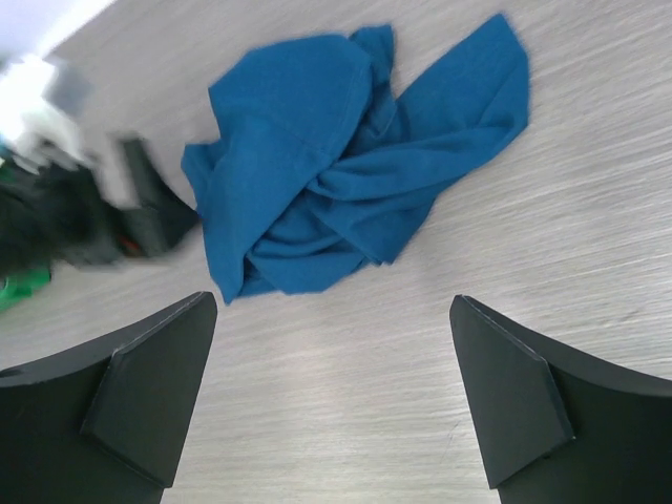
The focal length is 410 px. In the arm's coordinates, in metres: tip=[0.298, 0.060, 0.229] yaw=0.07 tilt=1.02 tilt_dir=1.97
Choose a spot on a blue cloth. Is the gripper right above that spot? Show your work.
Blue cloth: at (326, 170)
Spot straight below the gripper: (454, 289)
Offset right in the picture ≈ -0.092 m
Offset up in the picture ≈ 0.098 m
Picture right, in the arm's axes = (cos(yaw), sin(yaw)) = (cos(0.07), sin(0.07)) = (0.998, 0.070)
Picture up, in the arm's axes = (-sin(yaw), cos(yaw)) = (-0.070, 0.998)
Move = offset right × picture right + offset up × picture up = -0.092 × (0.998, 0.070) + 0.098 × (-0.070, 0.998) = (-0.099, 0.091) m
Goal = tip + move = (0.298, 0.060) + (-0.099, 0.091) = (0.199, 0.151) m
Distance to move = √((-0.099)² + 0.091²) = 0.134 m
Lined up (within 0.02 m)? 0.134 ≥ 0.02, so no
